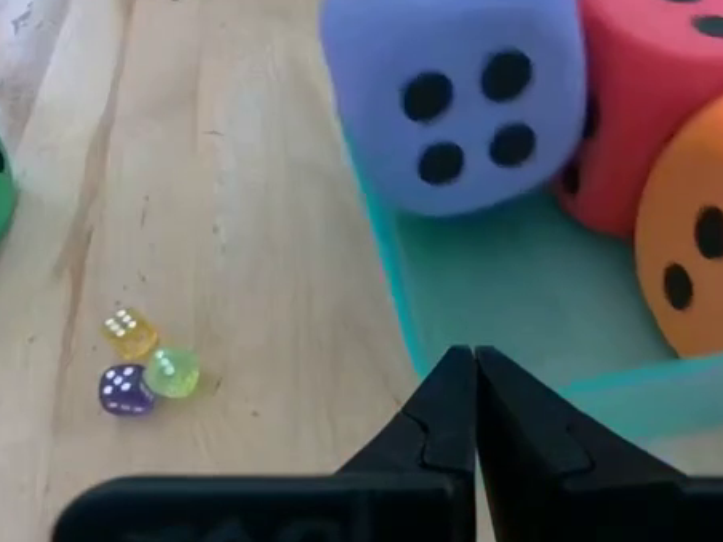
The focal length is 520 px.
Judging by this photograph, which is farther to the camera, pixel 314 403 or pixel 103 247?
pixel 103 247

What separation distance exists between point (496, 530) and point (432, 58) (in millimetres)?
133

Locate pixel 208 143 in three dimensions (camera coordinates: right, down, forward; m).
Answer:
(-0.078, -0.066, 0.280)

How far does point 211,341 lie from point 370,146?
0.305ft

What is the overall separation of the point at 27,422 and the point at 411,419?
0.170 meters

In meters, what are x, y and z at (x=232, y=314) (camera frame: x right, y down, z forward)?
(-0.049, 0.017, 0.207)

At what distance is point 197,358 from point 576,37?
0.561ft

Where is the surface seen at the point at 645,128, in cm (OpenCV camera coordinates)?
(9.8, -4.9, 17.0)

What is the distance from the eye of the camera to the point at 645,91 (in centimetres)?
16.3

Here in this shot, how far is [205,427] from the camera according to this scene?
0.584ft

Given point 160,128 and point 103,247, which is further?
point 160,128

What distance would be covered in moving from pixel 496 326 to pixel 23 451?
0.166 metres

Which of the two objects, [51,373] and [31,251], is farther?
[31,251]

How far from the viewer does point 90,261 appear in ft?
0.769

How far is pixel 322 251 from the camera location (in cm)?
22.3

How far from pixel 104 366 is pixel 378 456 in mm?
167

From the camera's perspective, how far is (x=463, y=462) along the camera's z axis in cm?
5.9

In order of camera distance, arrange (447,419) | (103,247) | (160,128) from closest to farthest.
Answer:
1. (447,419)
2. (103,247)
3. (160,128)

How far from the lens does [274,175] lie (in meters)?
0.259

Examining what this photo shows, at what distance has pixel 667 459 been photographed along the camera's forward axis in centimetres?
15.5

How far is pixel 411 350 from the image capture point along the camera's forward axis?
0.616 ft

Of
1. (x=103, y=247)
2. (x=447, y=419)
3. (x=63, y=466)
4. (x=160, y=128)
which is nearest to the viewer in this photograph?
(x=447, y=419)

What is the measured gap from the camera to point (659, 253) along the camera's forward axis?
6.87 inches
